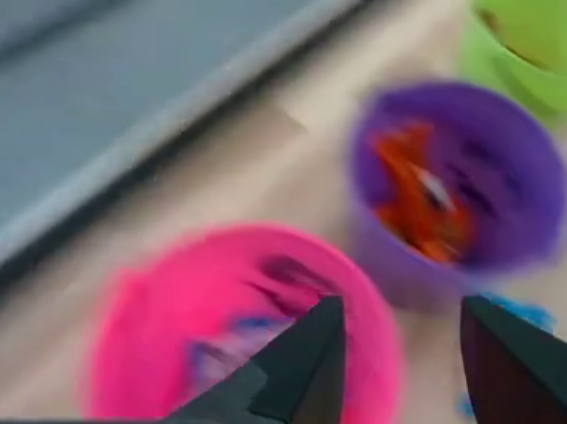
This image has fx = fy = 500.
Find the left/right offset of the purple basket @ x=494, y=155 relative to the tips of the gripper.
right 90 millimetres
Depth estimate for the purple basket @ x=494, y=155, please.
375 millimetres
